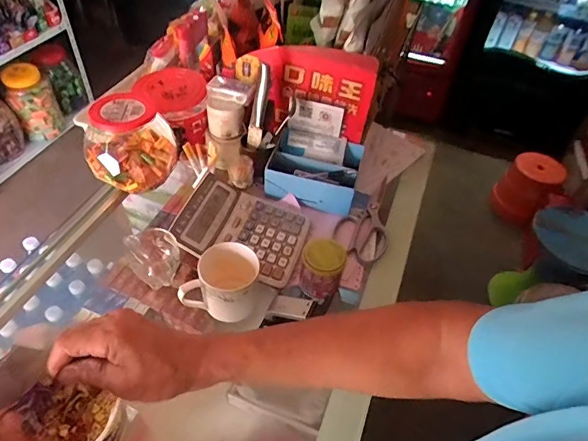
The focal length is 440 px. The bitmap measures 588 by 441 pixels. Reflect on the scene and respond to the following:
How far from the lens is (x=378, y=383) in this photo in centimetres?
40.0

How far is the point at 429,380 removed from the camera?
39.4cm

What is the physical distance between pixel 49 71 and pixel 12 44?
0.25 meters

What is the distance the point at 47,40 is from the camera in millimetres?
1891

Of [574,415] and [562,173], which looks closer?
[574,415]

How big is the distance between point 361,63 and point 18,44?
169.0cm

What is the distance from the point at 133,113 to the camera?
0.68 meters

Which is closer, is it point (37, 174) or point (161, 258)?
point (161, 258)

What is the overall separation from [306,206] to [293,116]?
0.16m

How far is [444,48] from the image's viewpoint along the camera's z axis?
2068 millimetres

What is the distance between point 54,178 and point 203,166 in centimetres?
125.2

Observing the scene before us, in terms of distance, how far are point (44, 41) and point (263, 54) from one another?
1.62 metres

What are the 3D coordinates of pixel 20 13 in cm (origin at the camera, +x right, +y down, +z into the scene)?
(-109.8, -83.3, 175.0)

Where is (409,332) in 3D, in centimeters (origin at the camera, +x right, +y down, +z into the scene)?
(10.2, 9.9, 38.5)

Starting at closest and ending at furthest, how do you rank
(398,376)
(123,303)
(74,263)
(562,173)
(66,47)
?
(398,376), (123,303), (74,263), (66,47), (562,173)

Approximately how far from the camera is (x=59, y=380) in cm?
38.3

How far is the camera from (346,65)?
2.253 ft

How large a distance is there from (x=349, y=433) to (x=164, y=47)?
3.502ft

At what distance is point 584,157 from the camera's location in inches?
84.44

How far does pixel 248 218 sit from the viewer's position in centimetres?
71.8

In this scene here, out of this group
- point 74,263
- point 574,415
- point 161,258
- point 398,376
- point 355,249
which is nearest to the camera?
point 574,415

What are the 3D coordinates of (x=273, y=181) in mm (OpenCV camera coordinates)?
(-36, -68, 755)

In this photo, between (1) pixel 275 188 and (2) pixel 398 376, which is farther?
(1) pixel 275 188
